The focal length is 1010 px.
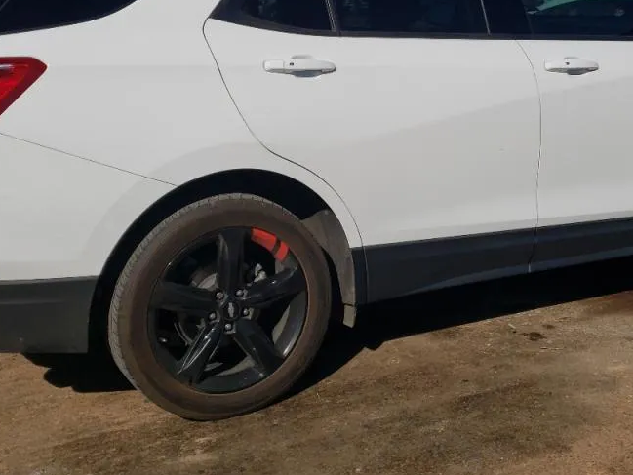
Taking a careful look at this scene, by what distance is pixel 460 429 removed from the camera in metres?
3.49

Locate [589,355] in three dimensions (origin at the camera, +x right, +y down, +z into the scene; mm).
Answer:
(1125, 484, 4139)

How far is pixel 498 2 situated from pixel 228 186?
1.36m

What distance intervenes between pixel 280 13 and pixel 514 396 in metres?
1.65

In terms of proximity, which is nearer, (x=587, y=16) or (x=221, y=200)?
(x=221, y=200)

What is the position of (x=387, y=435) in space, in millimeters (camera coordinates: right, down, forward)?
(245, 673, 3483)

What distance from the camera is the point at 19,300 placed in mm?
3264

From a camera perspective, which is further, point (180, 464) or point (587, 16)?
point (587, 16)

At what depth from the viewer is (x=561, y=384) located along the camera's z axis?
12.6 ft

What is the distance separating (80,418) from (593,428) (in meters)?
1.81

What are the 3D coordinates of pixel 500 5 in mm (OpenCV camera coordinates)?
(741, -932, 3964)

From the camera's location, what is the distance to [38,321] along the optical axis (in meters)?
3.32

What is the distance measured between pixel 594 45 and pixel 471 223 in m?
0.95

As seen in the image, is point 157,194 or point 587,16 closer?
point 157,194

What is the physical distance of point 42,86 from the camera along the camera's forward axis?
3144 mm

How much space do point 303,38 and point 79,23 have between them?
78 centimetres

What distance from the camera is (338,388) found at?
3.91 metres

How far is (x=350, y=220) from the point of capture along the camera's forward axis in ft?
12.1

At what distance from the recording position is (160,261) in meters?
3.36

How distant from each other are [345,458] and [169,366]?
68 centimetres

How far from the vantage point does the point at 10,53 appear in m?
3.13
